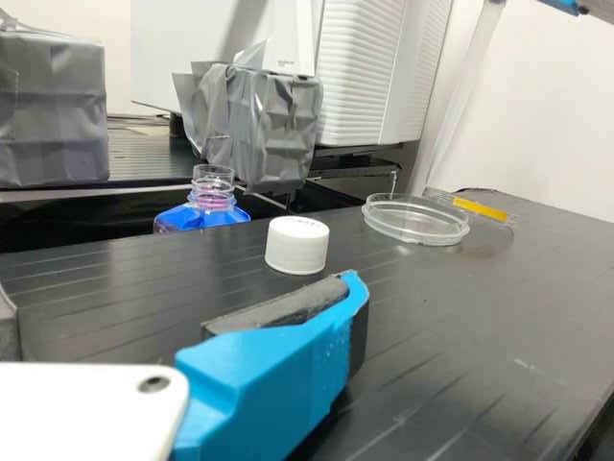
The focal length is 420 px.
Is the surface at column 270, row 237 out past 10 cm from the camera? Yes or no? Yes
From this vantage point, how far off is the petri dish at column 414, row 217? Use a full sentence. In camera coordinates, the petri dish at column 414, row 217 has a depth of 41.0 cm.
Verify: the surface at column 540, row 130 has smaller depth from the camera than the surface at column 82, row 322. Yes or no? No
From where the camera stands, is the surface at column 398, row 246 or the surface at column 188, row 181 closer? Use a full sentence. In the depth comparison of the surface at column 398, row 246 and the surface at column 188, row 181, the closer one is the surface at column 398, row 246.
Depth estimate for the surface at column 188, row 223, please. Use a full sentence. From the viewpoint of this photo, the surface at column 188, row 223 is 32.8 cm away.
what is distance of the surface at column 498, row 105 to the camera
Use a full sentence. The distance from the camera to the surface at column 498, row 105 comes out to 68.4 cm.
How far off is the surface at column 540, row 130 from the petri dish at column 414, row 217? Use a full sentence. The petri dish at column 414, row 217 and the surface at column 540, row 130 are 37.4 cm apart.
